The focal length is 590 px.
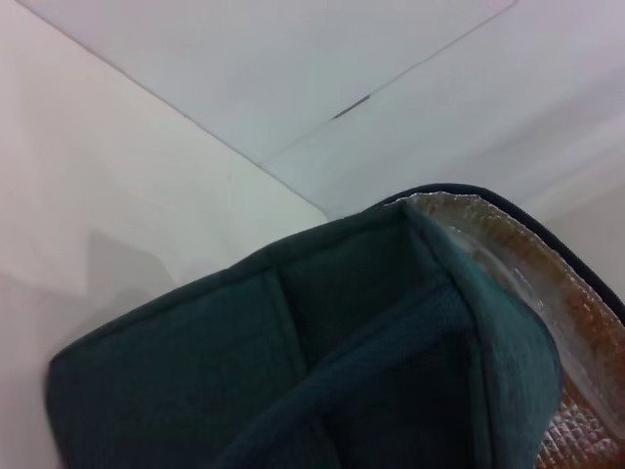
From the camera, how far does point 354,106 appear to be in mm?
628

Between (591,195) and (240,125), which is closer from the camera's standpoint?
(240,125)

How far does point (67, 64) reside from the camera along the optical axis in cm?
38.8

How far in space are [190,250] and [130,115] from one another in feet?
0.354

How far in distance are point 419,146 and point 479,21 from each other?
0.735 ft

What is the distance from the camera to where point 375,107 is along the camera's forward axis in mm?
649

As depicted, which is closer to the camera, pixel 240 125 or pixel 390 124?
pixel 240 125

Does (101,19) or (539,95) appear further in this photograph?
(539,95)

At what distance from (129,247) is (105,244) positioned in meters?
0.022

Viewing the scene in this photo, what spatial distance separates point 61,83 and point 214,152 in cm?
20.1

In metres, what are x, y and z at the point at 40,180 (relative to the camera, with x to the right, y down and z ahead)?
(-0.136, -0.029, 0.308)

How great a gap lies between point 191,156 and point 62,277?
0.235m

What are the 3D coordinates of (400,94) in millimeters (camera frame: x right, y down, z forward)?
(102, -155, 645)

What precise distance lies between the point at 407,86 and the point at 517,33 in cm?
12.6

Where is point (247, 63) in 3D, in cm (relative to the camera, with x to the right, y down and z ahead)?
(-4.9, -14.5, 49.9)

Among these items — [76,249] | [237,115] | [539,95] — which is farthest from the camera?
[539,95]

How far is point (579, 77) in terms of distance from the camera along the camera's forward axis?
802 millimetres

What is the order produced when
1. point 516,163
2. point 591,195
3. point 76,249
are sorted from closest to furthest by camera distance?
1. point 76,249
2. point 516,163
3. point 591,195

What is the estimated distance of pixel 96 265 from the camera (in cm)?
31.9

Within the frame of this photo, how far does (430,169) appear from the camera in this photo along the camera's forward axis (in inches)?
34.66

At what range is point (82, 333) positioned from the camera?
286 mm

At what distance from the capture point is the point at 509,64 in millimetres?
687

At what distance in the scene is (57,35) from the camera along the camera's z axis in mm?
392
